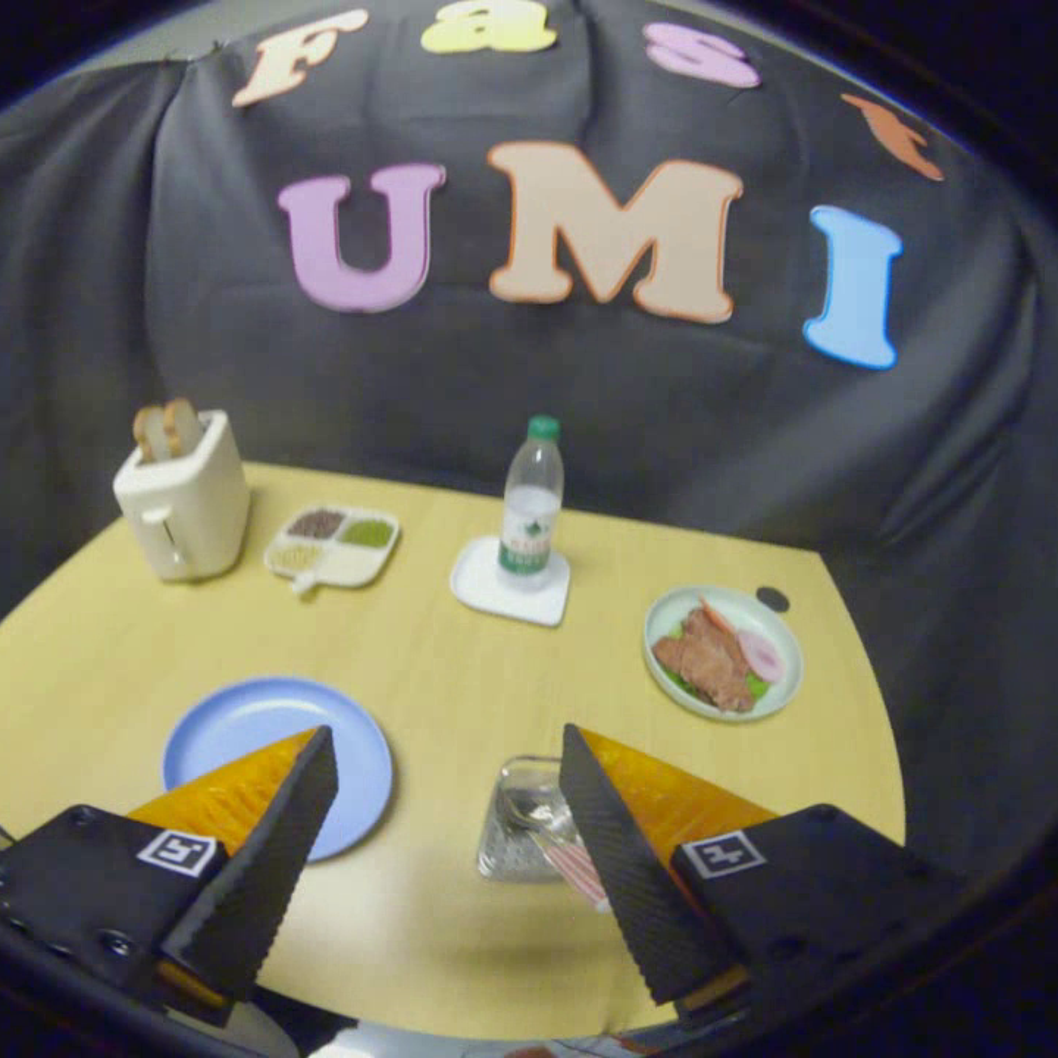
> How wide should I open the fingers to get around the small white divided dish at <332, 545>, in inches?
Maybe 6.8 inches.
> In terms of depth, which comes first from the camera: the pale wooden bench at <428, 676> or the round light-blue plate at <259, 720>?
The round light-blue plate, I think.
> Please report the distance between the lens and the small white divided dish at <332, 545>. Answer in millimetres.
That's 596 millimetres.
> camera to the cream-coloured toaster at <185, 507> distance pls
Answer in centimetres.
Close to 48.0 centimetres.
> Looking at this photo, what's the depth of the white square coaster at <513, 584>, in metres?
Somewhere near 0.552 metres.
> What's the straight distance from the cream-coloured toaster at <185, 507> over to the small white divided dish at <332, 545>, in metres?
That's roughly 0.195 metres.
